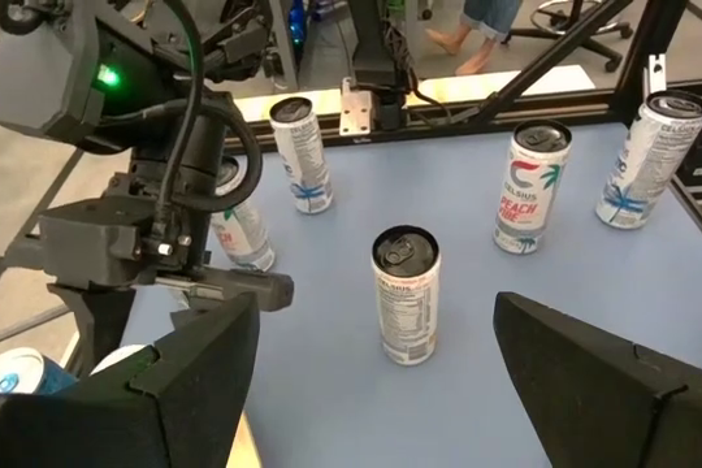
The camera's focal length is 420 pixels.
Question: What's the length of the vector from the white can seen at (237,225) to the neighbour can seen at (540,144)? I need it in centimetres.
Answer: about 32.8 cm

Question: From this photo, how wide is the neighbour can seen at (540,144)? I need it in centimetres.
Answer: about 5.1 cm

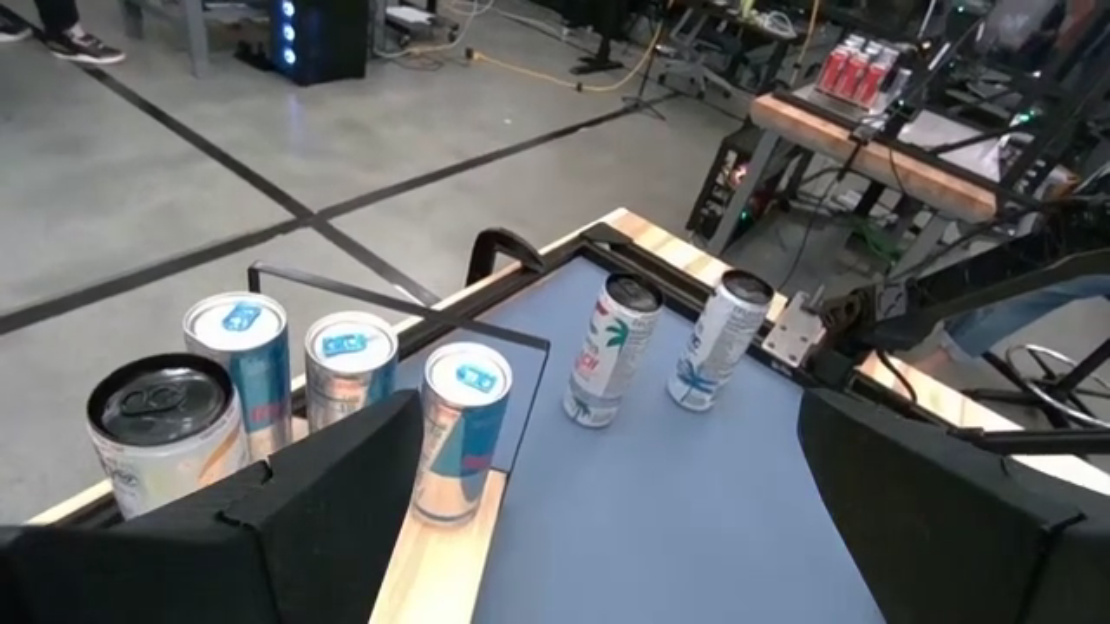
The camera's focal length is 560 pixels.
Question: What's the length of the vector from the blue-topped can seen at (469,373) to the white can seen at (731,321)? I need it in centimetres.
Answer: about 29.6 cm

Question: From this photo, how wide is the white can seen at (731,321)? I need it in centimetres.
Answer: about 5.5 cm

